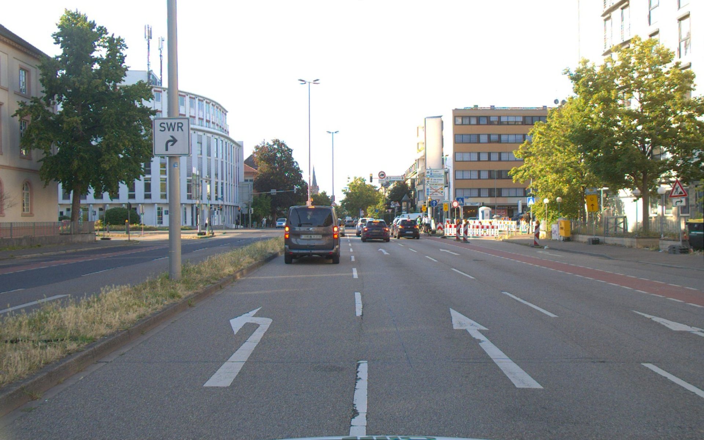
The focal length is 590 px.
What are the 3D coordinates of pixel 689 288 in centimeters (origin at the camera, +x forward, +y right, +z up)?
(1358, 760, -156)

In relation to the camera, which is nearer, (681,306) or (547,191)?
(681,306)

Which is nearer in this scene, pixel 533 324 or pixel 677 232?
pixel 533 324

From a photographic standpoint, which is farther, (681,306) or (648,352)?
(681,306)

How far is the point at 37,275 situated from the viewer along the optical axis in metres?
17.6

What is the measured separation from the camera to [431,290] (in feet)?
42.0

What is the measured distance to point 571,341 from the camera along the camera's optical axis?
743cm

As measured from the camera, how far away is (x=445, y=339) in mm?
7827

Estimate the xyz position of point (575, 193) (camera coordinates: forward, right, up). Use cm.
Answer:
(4361, 1607, 163)

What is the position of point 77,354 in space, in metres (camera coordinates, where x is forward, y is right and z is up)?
(6.14, -2.90, -1.36)

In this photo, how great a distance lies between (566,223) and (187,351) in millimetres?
33143

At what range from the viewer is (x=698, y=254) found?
23451 mm

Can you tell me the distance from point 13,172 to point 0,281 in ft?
88.0

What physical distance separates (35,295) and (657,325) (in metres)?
11.8

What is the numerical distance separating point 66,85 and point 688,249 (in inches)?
1445

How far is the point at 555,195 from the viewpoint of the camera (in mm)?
42893

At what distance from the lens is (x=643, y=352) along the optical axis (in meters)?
6.94

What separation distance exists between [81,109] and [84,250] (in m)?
12.7

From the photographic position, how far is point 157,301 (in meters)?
9.62

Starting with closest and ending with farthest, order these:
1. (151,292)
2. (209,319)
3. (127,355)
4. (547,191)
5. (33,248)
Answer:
(127,355) → (209,319) → (151,292) → (33,248) → (547,191)

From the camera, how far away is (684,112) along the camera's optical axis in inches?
1069

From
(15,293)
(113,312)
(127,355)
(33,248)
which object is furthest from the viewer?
(33,248)

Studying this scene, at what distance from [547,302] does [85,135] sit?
38903 mm
